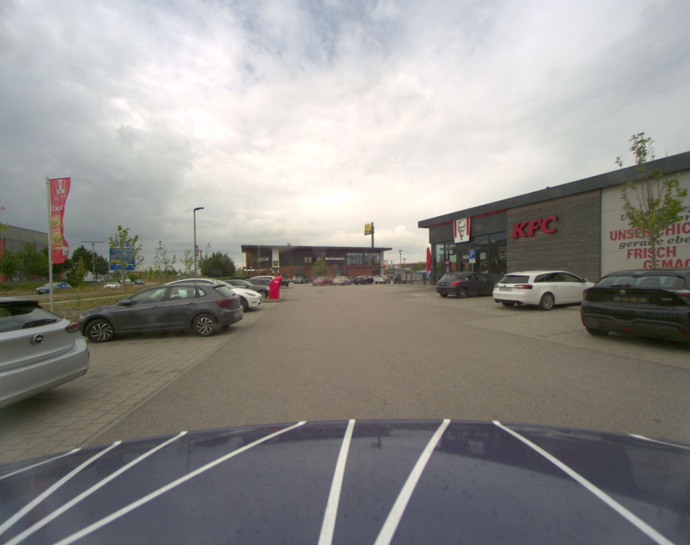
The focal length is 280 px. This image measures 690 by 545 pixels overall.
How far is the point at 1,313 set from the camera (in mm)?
3520

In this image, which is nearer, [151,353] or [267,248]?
[151,353]

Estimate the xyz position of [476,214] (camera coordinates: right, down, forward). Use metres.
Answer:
(10.06, -4.41, 21.24)

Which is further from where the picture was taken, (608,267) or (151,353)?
(608,267)

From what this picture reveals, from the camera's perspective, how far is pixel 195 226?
57.7ft

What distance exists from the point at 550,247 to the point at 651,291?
502 inches

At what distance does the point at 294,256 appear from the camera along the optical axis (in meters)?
74.2

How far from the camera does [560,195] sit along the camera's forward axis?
1547cm

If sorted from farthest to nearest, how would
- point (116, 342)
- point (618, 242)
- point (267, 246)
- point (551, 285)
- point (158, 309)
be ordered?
point (267, 246), point (618, 242), point (551, 285), point (116, 342), point (158, 309)

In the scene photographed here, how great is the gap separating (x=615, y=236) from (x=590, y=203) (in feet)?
6.91

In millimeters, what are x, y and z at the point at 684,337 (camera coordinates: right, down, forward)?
(5598, 1074, 4441)

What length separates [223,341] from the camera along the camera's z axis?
7.66 m

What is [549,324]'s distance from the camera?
27.3 feet

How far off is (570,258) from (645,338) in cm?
1275

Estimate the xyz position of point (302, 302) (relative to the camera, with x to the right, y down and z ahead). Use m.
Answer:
(-2.62, 1.86, 17.27)

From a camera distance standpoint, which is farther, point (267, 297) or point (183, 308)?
point (267, 297)

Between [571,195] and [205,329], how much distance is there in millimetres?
18563

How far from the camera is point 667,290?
509 centimetres

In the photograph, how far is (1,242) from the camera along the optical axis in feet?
176

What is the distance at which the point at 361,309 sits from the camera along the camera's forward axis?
12.9 metres

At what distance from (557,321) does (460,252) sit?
1543cm

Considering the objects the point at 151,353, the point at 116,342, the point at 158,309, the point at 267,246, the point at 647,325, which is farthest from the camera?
the point at 267,246

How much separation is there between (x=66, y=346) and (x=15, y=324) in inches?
22.4
